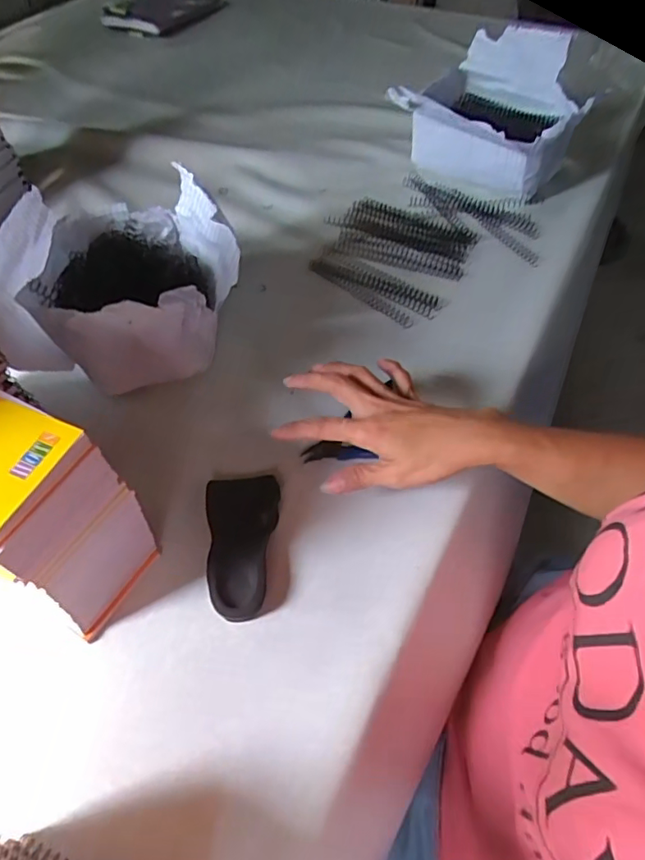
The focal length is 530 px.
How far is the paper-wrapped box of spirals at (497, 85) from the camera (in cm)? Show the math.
Edges: (388, 98), (594, 98)
True span ~ 27.5 cm
Span in pixels = 594 - 388 = 206 px
Depth = focal length * true span / span in pixels = 530 * 27.5 / 206 = 70.8 cm
